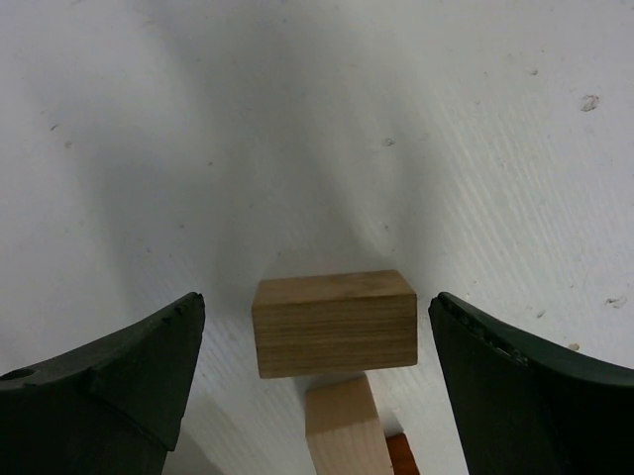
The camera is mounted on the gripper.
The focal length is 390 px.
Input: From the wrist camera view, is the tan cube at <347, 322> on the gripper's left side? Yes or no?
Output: no
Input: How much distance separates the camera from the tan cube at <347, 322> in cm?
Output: around 13.7 cm
